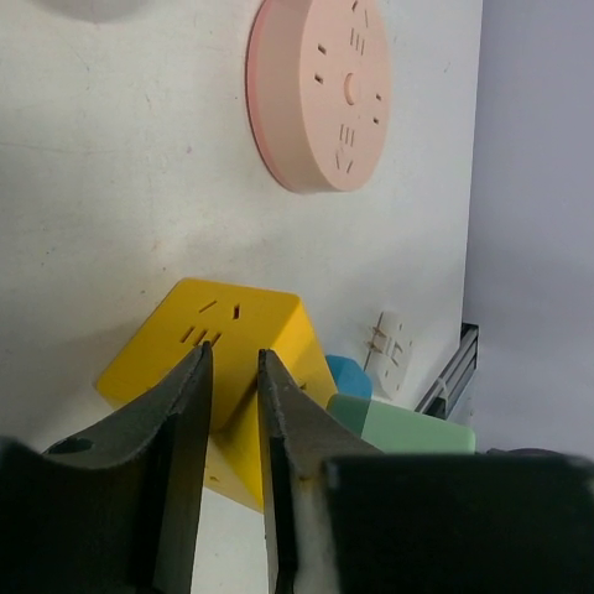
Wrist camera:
Treating the picture as a map oriented with south at the top, which is further south: the pink round socket or the yellow cube at (243, 321)?
A. the pink round socket
B. the yellow cube
=> A
Which side of the photo, bottom or top, should a crop start from so that the pink round socket disappears before the yellow cube at (243, 321)?
A. top
B. bottom
=> A
